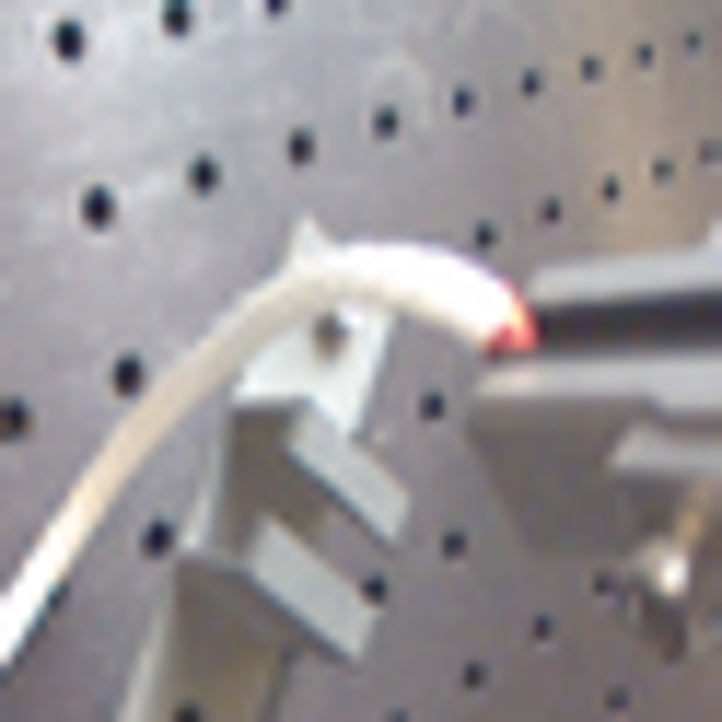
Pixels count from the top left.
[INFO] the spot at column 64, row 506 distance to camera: 20 cm
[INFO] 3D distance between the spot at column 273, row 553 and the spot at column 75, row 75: 8 cm
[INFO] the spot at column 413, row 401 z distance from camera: 27 cm
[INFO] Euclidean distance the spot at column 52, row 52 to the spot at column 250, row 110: 4 cm
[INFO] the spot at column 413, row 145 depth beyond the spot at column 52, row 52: 6 cm
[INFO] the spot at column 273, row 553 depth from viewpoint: 21 cm
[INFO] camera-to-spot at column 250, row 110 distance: 25 cm
